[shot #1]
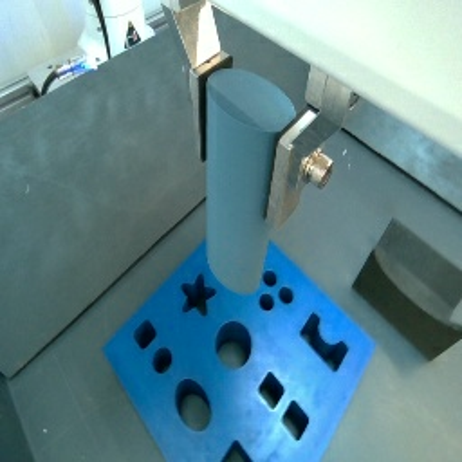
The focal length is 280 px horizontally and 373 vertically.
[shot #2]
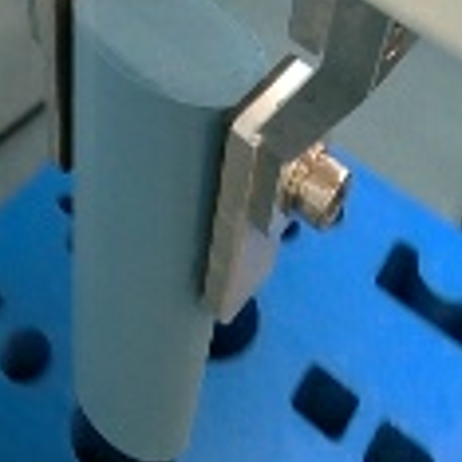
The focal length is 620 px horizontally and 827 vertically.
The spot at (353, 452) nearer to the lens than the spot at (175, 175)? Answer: no
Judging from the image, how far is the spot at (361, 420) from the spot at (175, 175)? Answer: 16.0 cm
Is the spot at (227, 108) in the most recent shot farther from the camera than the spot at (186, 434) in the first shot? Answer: no
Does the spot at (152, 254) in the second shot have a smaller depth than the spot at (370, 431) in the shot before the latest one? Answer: yes
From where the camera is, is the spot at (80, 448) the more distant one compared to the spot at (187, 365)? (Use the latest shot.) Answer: yes
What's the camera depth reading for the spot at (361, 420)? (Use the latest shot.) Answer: 25.9 cm
